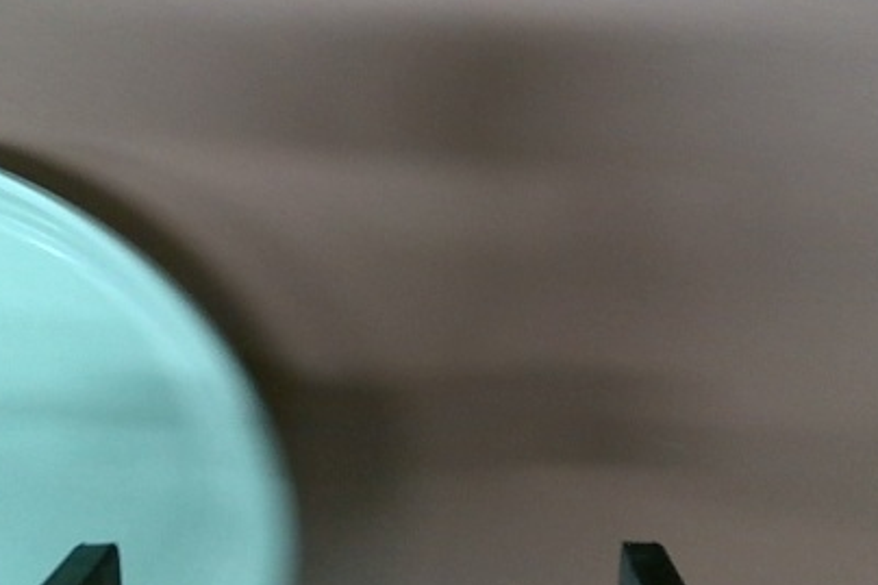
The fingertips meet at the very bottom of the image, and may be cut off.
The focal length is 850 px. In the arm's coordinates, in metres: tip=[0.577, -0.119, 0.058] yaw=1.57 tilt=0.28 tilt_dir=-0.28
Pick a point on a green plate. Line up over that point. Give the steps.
Green plate: at (74, 407)
Spot straight below the gripper: (406, 389)
Error right in the image ≈ -0.090 m
Error up in the image ≈ -0.005 m
Image right, in the arm's axes = (cos(yaw), sin(yaw)) = (cos(1.57), sin(1.57)) = (0.001, 1.000)
Image up, in the arm's axes = (-sin(yaw), cos(yaw)) = (-1.000, 0.001)
Move = error right · image right + error up · image up = -0.090 · (0.001, 1.000) + (-0.005) · (-1.000, 0.001) = (0.005, -0.090) m
Goal = tip + move = (0.577, -0.119) + (0.005, -0.090) = (0.582, -0.209) m
Distance to move = √(0.005² + (-0.090)²) = 0.090 m
Lined up already (within 0.02 m)? 0.090 ≥ 0.02, so no
